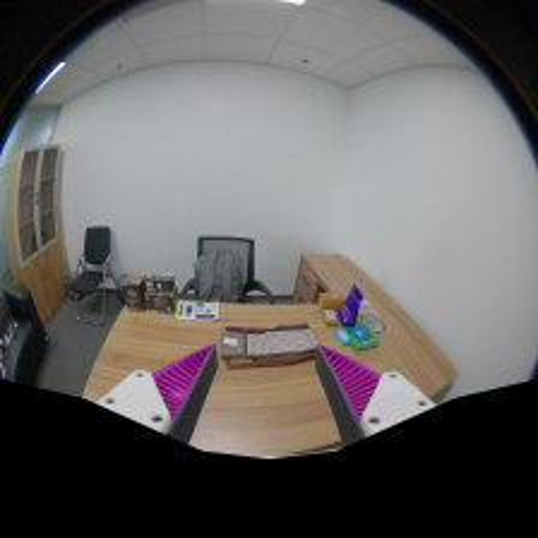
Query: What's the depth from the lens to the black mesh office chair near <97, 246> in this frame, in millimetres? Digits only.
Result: 1562
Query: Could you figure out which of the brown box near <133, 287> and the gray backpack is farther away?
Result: gray backpack
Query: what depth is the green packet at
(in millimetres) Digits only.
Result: 835
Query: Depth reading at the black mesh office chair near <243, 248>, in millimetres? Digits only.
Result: 1517
